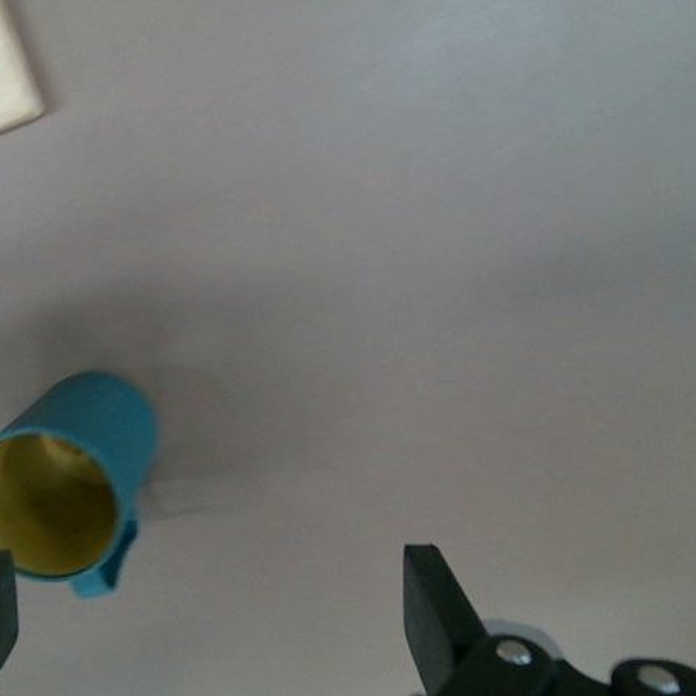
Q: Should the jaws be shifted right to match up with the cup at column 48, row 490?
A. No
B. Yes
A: A
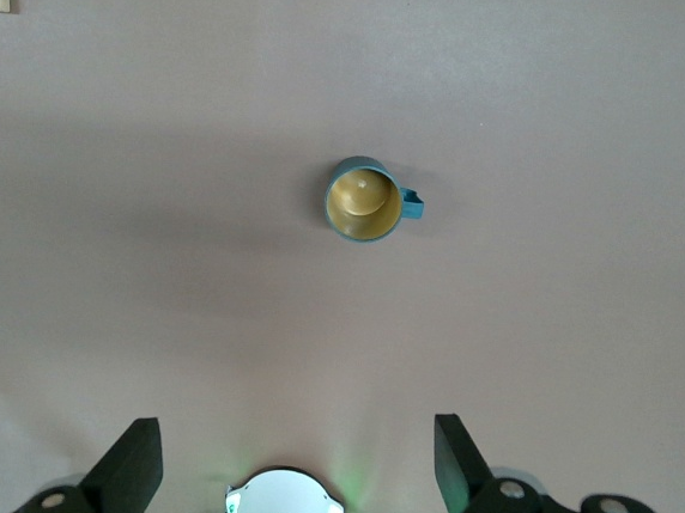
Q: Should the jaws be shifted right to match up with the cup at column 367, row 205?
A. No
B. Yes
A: B
